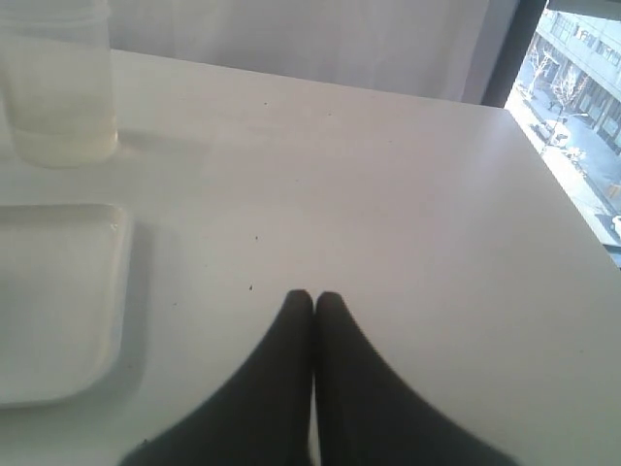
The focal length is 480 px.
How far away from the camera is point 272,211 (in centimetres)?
43.4

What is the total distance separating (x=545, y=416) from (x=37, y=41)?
1.472ft

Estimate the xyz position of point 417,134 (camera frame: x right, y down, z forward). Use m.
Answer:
(0.140, -0.099, 0.617)

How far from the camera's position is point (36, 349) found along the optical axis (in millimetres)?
287

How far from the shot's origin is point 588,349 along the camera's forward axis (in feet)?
1.12

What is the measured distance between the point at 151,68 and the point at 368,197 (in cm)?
40.8

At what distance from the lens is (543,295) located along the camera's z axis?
384 millimetres

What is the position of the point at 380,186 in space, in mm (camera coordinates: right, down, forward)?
(74, -25, 497)

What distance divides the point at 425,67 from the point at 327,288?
0.52 meters

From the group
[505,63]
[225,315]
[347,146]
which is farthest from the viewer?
[505,63]

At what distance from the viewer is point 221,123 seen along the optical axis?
22.58 inches

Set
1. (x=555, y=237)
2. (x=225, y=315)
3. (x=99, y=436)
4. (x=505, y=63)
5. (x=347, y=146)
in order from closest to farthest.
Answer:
1. (x=99, y=436)
2. (x=225, y=315)
3. (x=555, y=237)
4. (x=347, y=146)
5. (x=505, y=63)

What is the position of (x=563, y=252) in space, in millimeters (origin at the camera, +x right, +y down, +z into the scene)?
(230, 38, 437)

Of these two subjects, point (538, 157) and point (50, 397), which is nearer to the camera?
point (50, 397)

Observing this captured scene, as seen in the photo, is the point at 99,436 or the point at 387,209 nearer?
the point at 99,436

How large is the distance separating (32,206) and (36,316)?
0.398ft

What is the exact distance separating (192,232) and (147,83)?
33.4 centimetres

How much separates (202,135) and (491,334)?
1.194 ft

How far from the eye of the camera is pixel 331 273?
37.5 cm

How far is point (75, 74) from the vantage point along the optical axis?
0.42m

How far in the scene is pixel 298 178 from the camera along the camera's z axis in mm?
490

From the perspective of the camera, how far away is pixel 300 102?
0.66m

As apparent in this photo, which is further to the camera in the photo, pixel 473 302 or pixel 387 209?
pixel 387 209
